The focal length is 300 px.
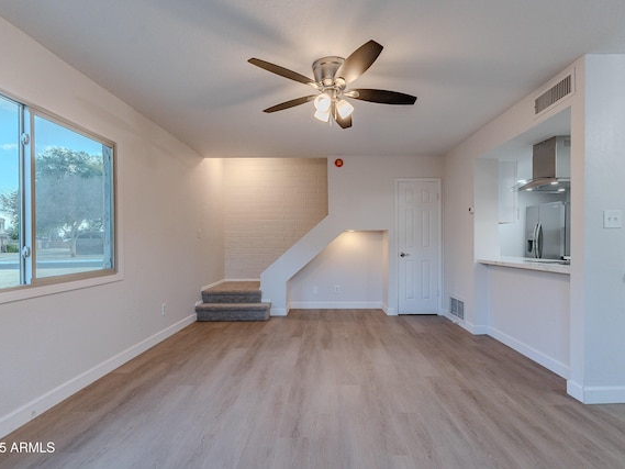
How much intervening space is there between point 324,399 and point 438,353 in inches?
60.5

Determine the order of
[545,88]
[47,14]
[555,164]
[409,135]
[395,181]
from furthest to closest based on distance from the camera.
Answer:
1. [395,181]
2. [409,135]
3. [555,164]
4. [545,88]
5. [47,14]

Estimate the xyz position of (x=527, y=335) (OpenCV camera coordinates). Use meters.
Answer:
(2.23, 1.04, 3.03)

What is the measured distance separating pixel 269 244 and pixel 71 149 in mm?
3412

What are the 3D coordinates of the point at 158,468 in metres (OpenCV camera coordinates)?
(-0.80, 1.22, 1.63)

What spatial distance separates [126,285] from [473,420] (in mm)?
3231

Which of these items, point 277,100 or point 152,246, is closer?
point 277,100

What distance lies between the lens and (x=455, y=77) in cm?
246

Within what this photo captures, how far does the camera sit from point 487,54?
2.14 meters

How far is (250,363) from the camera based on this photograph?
3.03m

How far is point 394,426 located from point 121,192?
311 cm

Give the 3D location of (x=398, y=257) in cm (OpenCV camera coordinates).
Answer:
(138, 37, 480)

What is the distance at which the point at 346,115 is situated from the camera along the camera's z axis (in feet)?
7.98

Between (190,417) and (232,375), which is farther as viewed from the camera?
(232,375)

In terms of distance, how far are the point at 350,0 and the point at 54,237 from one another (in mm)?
2692

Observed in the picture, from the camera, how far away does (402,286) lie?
15.8ft

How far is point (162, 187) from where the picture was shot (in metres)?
3.77

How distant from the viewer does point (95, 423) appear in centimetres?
207

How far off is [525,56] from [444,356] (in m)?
2.74

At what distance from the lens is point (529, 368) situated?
2733 mm

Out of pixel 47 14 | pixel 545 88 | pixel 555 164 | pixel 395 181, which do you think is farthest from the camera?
pixel 395 181

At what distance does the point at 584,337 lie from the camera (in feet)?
7.04
